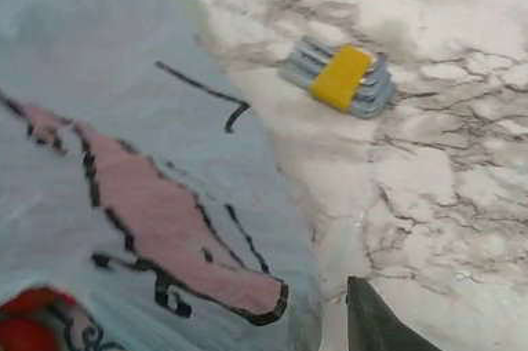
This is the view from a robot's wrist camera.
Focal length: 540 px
the glossy red fruit at pixel (25,340) forward distance from tips along the gripper's axis = 1.7 inches.
the glossy red fruit at pixel (25,340) L/R of the gripper = Left.
